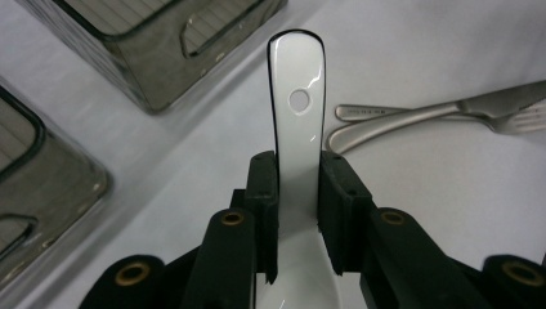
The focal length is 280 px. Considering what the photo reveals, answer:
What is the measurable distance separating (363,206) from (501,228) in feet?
0.66

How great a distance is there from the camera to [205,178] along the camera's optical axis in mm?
180

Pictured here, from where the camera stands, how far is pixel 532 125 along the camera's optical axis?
0.760 feet

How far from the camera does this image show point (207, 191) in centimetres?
17.7

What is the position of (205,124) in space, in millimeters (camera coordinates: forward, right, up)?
(191, -46, 21)

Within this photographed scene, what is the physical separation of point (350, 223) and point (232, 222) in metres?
0.03

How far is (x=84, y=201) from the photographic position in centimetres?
15.0

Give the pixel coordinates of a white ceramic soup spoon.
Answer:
(296, 121)

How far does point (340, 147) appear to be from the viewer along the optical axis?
20.1cm

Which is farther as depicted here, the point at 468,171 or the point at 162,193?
the point at 468,171

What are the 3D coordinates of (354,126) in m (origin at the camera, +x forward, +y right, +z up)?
(0.208, 0.061, 0.021)

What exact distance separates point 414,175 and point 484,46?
0.16 metres

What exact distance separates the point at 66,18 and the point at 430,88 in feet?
0.82

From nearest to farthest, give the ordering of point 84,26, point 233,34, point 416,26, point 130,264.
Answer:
1. point 130,264
2. point 84,26
3. point 233,34
4. point 416,26

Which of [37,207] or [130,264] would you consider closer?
[130,264]

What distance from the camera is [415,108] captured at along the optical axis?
0.733 feet

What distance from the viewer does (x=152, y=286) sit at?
5.3 centimetres

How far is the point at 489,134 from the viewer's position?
0.747 ft
